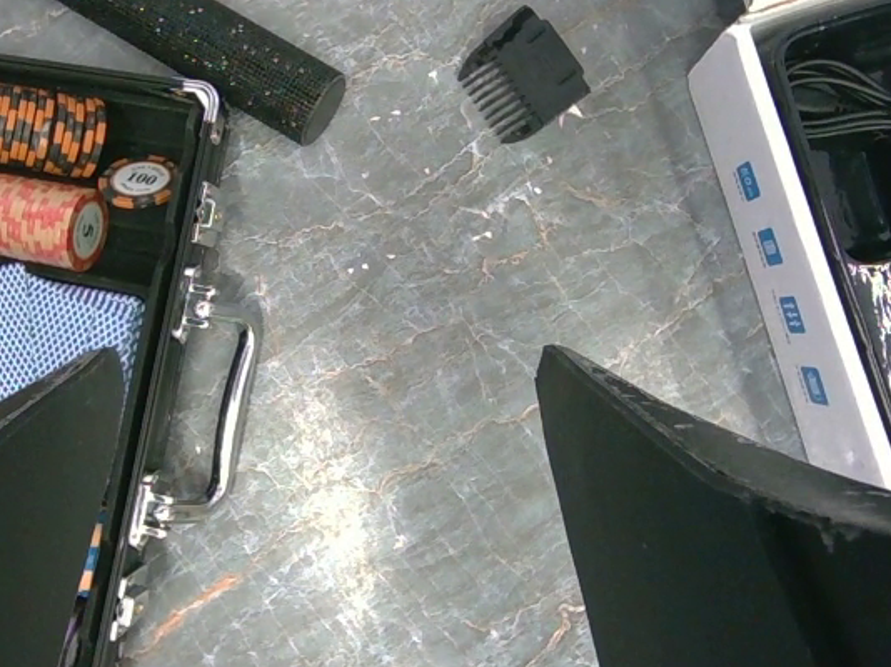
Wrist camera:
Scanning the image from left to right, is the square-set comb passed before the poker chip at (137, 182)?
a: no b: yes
a
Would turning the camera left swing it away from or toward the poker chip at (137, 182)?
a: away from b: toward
b
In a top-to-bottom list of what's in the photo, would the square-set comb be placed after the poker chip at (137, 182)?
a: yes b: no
b
